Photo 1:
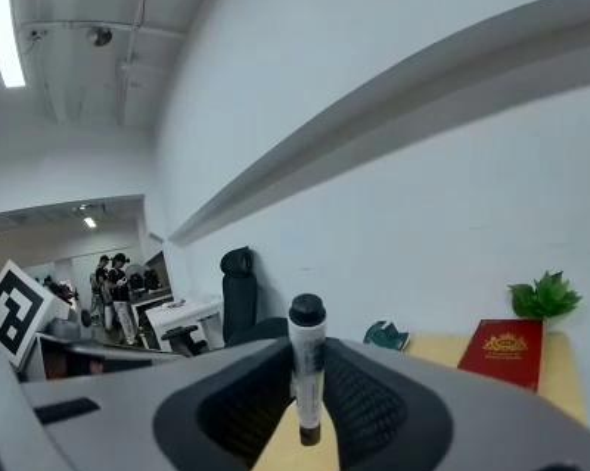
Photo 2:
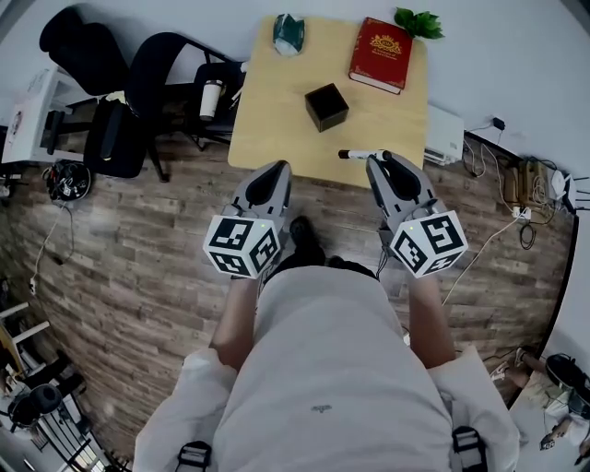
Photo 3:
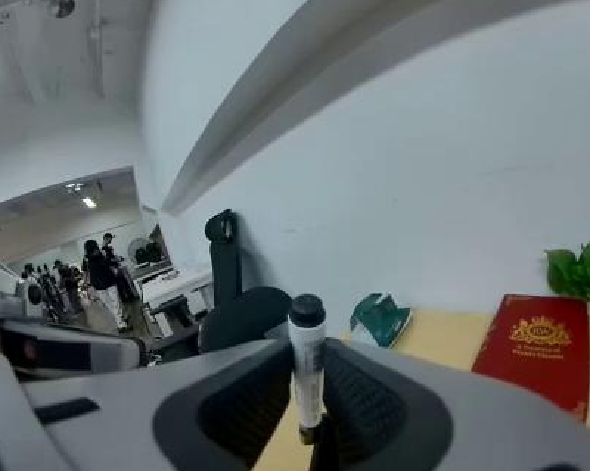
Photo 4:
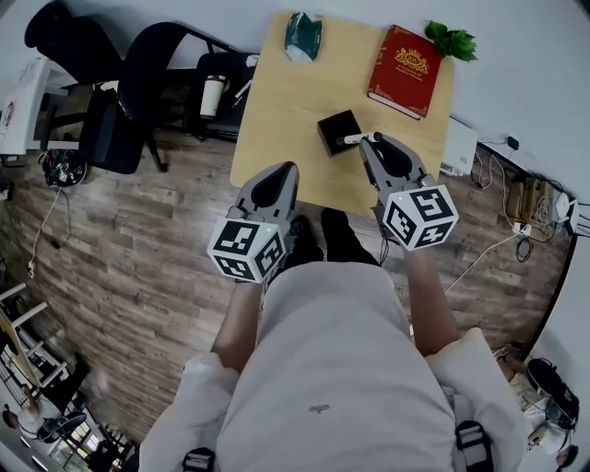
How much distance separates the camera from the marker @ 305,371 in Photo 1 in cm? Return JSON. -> {"value_cm": 10.5}
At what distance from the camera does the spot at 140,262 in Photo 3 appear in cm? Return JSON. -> {"value_cm": 401.7}
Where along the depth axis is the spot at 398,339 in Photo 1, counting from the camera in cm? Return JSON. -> {"value_cm": 59.2}
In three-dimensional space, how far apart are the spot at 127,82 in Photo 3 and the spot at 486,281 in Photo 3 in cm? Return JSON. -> {"value_cm": 357.4}
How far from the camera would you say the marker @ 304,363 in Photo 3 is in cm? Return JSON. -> {"value_cm": 10.2}
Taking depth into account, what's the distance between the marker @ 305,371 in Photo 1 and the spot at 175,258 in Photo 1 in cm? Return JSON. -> {"value_cm": 300.7}
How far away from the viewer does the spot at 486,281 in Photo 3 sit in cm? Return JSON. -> {"value_cm": 39.0}
